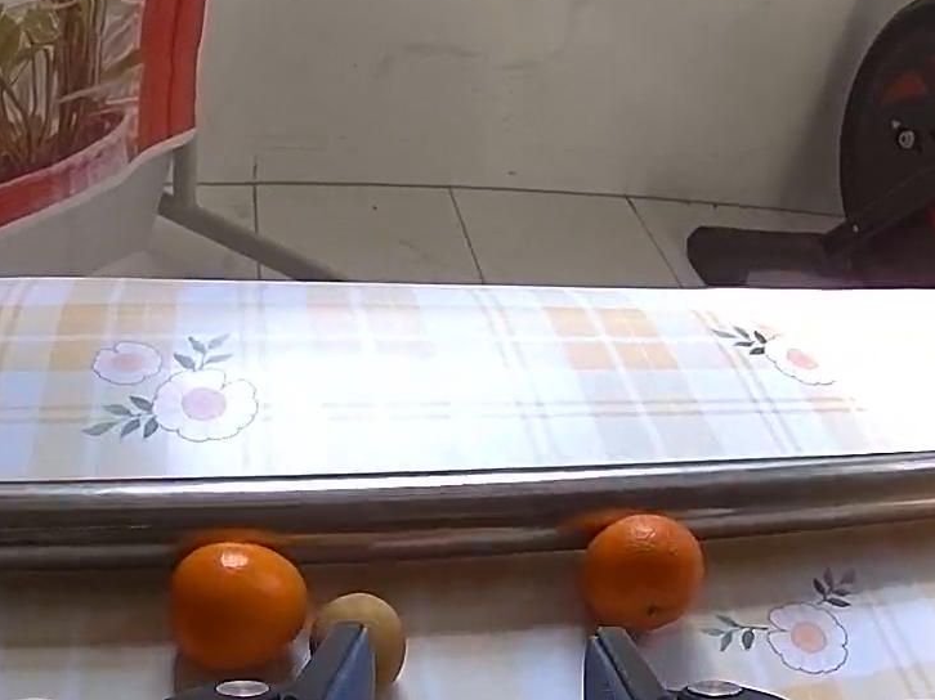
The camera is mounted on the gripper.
Were this image turned on its side counterclockwise, would the steel tube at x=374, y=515 be shown below or above the tangerine at x=645, y=568?
Answer:
below
To centre the tangerine at x=645, y=568 in the next shot, should the wrist yaw right or left?
Answer:
right
